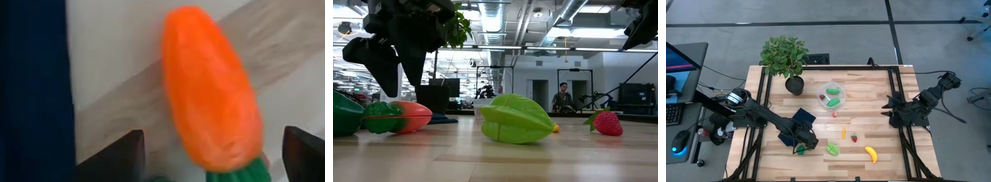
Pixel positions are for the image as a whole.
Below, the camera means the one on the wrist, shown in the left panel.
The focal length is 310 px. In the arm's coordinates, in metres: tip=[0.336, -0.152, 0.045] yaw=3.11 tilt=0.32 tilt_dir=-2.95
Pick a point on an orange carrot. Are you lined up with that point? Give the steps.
Orange carrot: pixel (211, 99)
Going straight down, the gripper lands at: (194, 123)
Gap right in the picture ≈ 0.006 m
Gap up in the picture ≈ 0.010 m
Picture right, in the arm's axes = (cos(yaw), sin(yaw)) = (cos(3.11), sin(3.11)) = (-1.000, 0.032)
Picture up, in the arm's axes = (-sin(yaw), cos(yaw)) = (-0.032, -1.000)
Move = gap right · picture right + gap up · picture up = 0.006 · (-1.000, 0.032) + 0.010 · (-0.032, -1.000) = (-0.006, -0.010) m
Target = tip + move = (0.336, -0.152) + (-0.006, -0.010) = (0.330, -0.162) m
Distance to move = √((-0.006)² + (-0.010)²) = 0.012 m
Lined up (within 0.02 m)? 0.012 < 0.02, so yes
